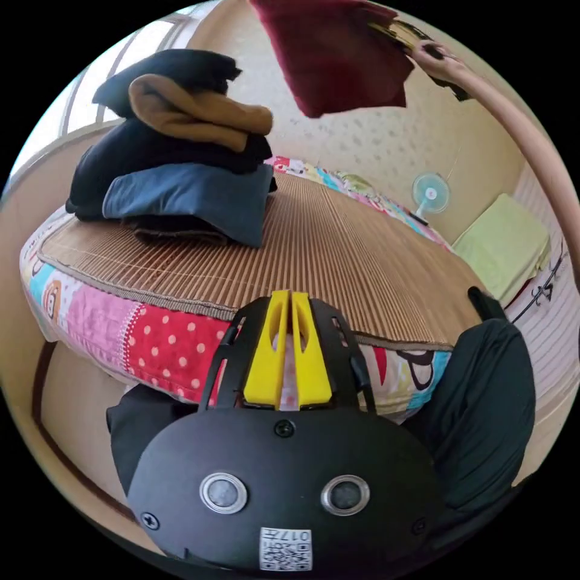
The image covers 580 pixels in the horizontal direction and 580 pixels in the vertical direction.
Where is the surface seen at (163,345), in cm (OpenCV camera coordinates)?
(-15.2, 5.8, 16.1)

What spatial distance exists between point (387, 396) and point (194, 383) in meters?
0.27

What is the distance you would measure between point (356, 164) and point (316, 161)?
451 mm

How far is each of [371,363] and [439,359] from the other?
8.13 inches

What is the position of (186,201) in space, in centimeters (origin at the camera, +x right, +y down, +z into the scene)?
(-16.3, -14.6, 20.8)

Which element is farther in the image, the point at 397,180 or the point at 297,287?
the point at 397,180

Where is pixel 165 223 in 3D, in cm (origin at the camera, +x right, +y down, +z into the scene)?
(-22.2, -12.7, 23.1)

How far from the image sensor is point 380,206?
1167 mm

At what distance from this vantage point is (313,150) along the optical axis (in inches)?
56.04

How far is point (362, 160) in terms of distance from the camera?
4.649ft

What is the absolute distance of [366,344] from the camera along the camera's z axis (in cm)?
23.9

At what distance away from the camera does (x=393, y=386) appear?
21.9cm

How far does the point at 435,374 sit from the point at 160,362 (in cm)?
46.3

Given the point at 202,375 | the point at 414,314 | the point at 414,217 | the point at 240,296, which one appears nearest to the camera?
the point at 202,375

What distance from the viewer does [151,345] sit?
15.6 cm

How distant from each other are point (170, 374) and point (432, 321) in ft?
1.70

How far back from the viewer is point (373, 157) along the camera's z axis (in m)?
1.37

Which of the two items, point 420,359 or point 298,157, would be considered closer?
point 420,359

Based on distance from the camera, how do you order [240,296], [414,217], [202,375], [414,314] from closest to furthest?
[202,375] < [240,296] < [414,314] < [414,217]

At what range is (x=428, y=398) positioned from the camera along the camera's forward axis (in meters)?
0.24

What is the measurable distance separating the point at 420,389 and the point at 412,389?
26 millimetres

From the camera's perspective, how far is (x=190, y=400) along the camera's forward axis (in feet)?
0.50

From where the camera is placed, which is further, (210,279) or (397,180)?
(397,180)
